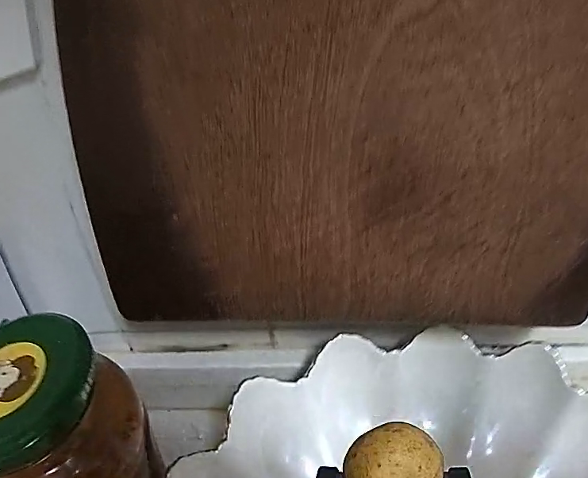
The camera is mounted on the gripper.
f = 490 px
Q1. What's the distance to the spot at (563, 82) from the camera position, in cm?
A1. 17.6 centimeters

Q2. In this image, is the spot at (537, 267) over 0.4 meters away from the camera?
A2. no

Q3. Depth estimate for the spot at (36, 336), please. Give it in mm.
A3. 192 millimeters

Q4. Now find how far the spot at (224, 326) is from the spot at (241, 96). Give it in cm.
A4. 16.2 centimeters

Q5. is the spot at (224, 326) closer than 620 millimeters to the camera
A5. yes

